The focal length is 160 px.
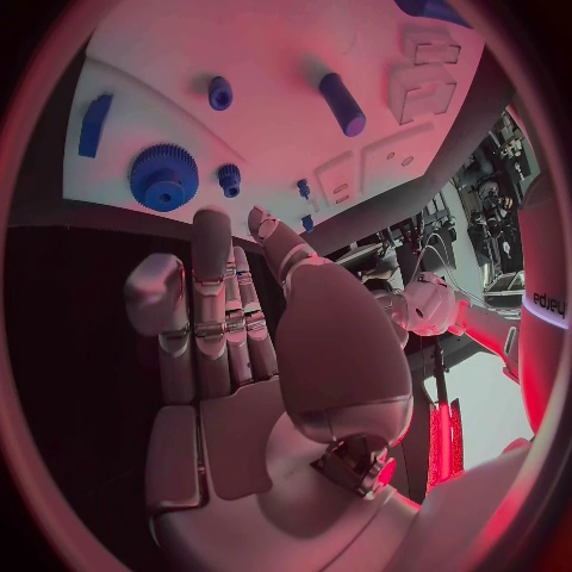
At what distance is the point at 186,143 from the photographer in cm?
9.2

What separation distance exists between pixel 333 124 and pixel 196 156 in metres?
0.123

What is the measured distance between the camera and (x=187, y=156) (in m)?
0.099

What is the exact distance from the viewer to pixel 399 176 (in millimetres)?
220

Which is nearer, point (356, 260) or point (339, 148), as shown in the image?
point (339, 148)

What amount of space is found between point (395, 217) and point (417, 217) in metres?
0.308

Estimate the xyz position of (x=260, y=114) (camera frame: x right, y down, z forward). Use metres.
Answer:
(-0.016, -0.100, 0.091)

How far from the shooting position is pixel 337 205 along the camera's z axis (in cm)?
26.8

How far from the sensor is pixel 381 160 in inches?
6.65

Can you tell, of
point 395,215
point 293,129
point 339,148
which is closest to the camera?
point 293,129

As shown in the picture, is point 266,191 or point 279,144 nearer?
point 279,144

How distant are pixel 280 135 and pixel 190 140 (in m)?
0.074

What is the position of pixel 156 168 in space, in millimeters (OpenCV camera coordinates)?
(-95, -71, 87)

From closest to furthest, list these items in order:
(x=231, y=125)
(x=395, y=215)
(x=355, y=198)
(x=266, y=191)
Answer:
(x=231, y=125) → (x=266, y=191) → (x=355, y=198) → (x=395, y=215)

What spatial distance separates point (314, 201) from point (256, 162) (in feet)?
0.431

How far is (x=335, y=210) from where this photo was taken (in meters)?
0.299

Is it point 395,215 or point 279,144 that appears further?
point 395,215

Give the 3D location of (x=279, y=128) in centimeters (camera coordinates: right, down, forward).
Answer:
(-0.2, -10.3, 10.7)

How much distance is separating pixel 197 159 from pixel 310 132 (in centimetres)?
10.1

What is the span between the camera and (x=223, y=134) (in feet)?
0.309

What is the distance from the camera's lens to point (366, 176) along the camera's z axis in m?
0.203

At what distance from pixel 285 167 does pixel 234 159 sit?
0.058 metres

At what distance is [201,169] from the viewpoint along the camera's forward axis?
12.2 centimetres
